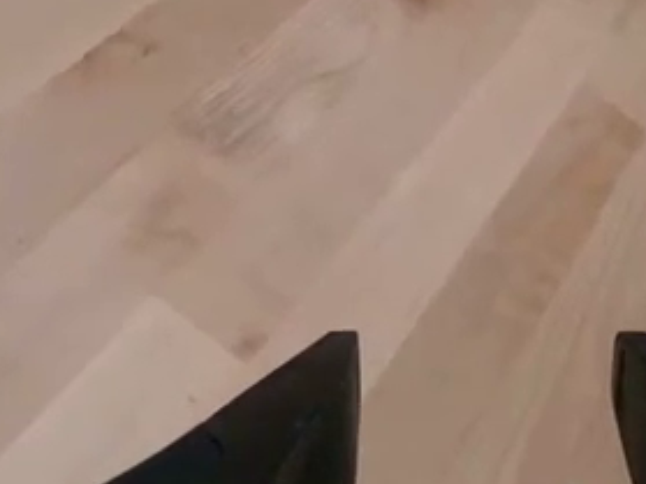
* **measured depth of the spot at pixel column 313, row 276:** 32.9 cm
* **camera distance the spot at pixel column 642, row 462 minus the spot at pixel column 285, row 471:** 2.2 cm
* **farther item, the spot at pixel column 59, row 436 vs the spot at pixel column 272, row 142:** The spot at pixel column 272, row 142
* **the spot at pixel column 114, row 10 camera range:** 35.4 cm
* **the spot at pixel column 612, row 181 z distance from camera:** 39.4 cm
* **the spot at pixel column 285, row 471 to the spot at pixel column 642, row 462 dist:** 4.9 cm
